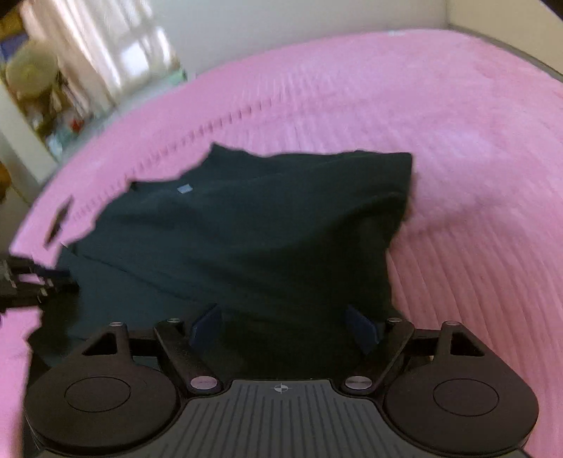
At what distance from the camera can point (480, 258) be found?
5.65 inches

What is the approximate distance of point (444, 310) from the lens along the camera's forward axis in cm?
13.6

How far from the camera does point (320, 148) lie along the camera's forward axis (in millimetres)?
256

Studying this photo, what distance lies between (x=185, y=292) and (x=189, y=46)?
3.199 feet

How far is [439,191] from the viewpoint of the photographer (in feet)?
0.60

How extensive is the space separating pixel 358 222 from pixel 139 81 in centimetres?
196.1

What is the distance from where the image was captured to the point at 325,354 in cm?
12.3

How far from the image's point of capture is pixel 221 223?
0.19 m

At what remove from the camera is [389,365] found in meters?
0.06

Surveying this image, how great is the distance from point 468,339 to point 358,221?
10.1 centimetres

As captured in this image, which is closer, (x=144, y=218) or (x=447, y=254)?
(x=447, y=254)

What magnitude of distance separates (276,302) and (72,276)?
27.5cm

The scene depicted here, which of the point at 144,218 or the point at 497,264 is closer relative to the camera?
the point at 497,264

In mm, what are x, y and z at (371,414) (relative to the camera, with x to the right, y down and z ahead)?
(19, 36, 43)

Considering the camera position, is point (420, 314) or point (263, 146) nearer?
point (420, 314)

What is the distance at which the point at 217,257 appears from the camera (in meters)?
0.17

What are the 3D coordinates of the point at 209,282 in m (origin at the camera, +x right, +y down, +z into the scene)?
(-0.045, 0.026, 0.165)
